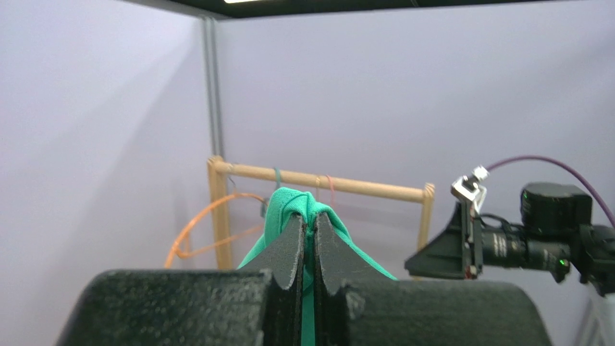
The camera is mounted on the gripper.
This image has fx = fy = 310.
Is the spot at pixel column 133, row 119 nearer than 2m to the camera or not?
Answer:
yes
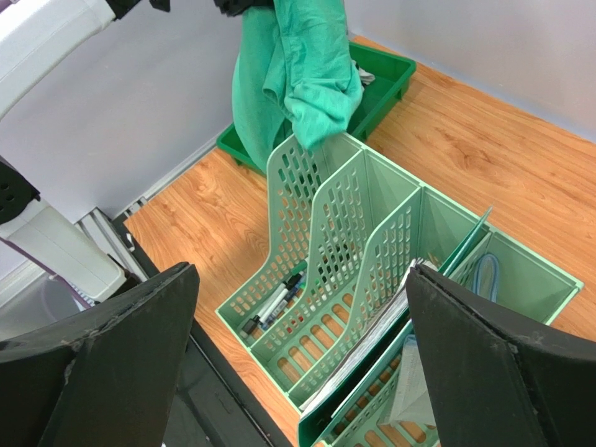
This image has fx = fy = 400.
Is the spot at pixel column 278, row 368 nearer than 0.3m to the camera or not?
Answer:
no
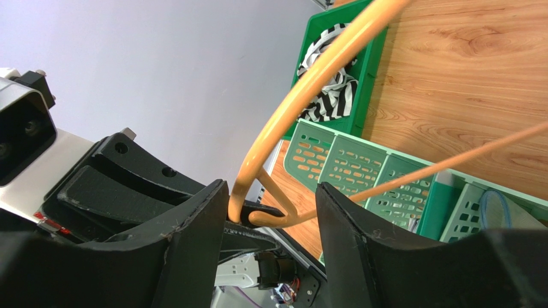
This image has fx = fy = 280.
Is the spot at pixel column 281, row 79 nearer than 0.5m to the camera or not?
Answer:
no
